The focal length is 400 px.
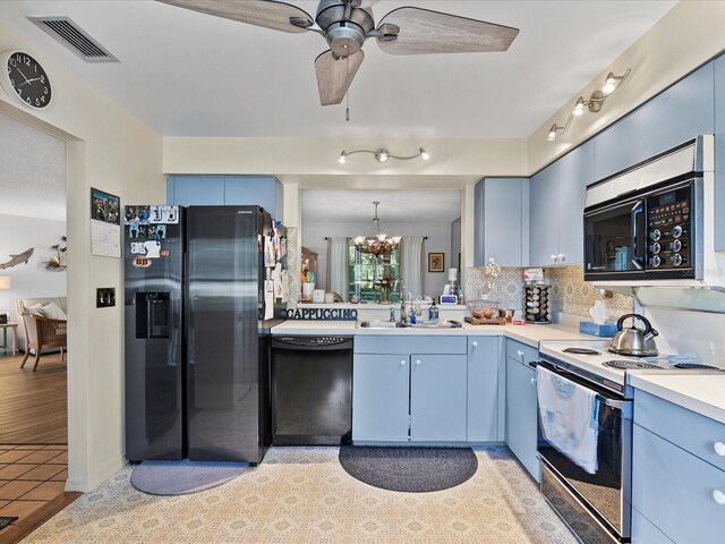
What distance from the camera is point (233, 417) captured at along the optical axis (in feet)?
8.98

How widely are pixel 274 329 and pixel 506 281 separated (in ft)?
6.84

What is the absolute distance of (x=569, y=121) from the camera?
257 cm

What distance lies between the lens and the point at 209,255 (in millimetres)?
2721

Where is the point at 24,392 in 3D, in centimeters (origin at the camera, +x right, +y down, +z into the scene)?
(-384, 137, 451)

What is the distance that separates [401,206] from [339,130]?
12.0ft

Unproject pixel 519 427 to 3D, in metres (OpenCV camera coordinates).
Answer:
(1.06, 1.06, 2.70)

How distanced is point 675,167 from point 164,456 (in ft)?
10.9

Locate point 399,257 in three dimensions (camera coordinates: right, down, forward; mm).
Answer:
(791, -304, 8547)

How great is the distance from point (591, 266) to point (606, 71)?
43.0 inches

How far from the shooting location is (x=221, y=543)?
1.94 metres

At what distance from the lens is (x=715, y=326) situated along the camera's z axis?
1767mm

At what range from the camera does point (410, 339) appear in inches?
116

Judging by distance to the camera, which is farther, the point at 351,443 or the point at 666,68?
the point at 351,443

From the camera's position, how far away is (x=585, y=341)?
93.0 inches

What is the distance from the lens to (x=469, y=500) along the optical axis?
231cm

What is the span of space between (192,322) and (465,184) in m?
2.58

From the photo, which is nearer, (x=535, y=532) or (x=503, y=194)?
(x=535, y=532)

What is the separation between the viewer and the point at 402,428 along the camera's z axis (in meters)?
2.96

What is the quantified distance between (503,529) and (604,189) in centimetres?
186

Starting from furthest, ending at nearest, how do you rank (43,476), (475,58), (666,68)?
(43,476), (475,58), (666,68)

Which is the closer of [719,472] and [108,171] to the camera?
[719,472]

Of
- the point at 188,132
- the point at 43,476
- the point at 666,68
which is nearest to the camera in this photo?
the point at 666,68
